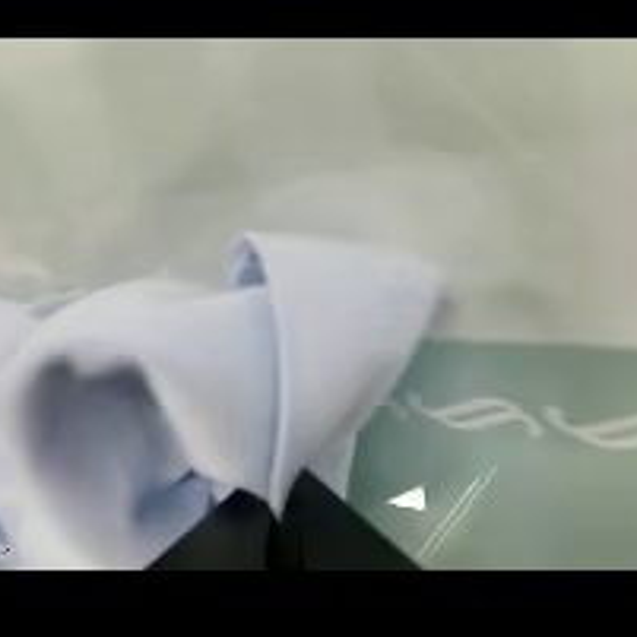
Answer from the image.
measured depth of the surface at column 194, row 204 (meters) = 0.210
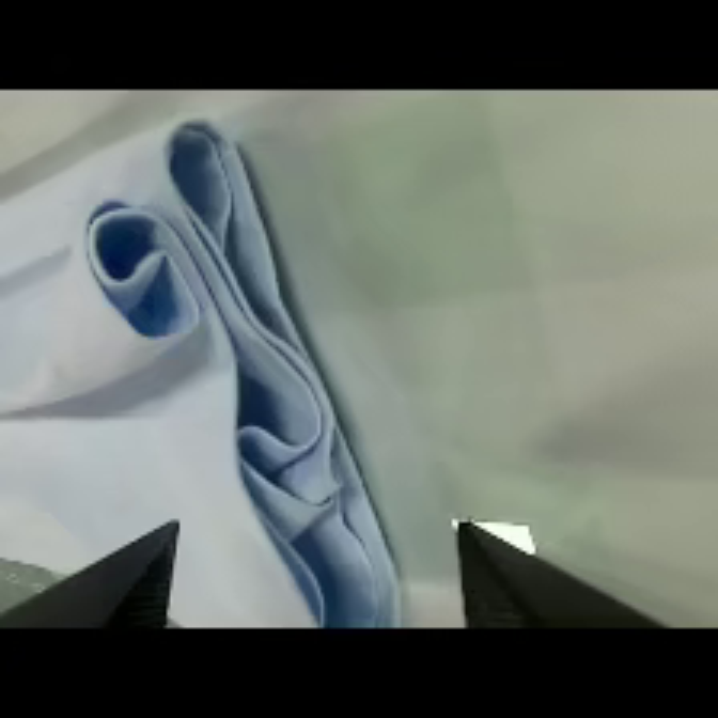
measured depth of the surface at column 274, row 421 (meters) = 0.220
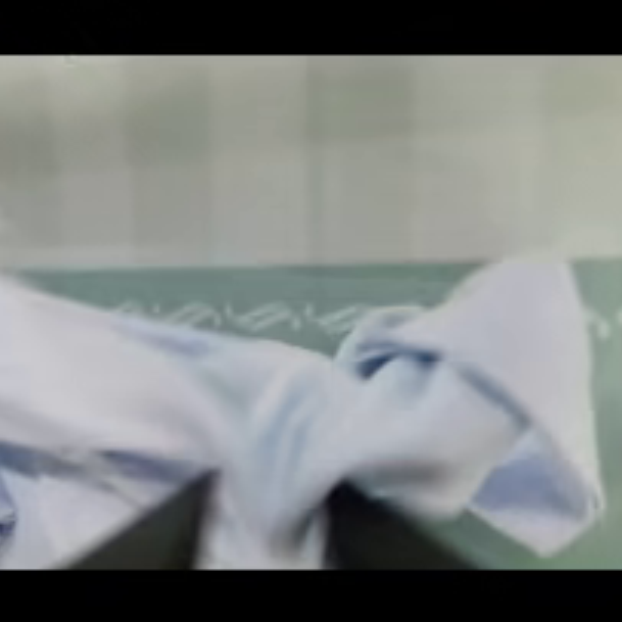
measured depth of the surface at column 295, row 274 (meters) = 0.271
